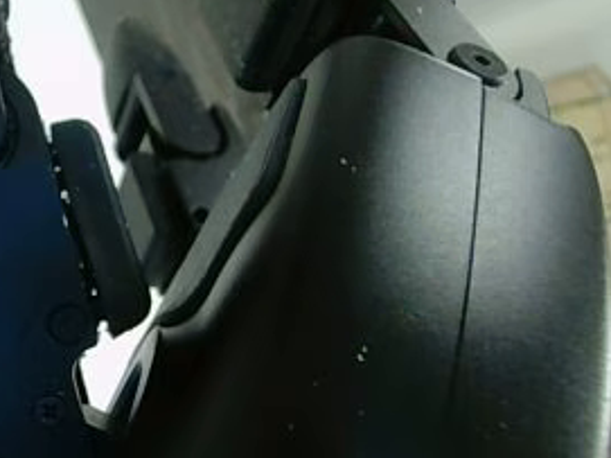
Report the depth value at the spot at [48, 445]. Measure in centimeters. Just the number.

6.5

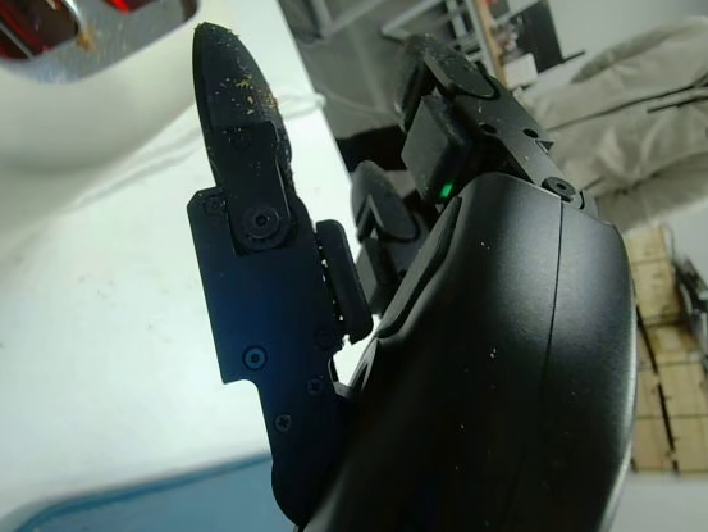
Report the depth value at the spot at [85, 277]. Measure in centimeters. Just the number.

23.0

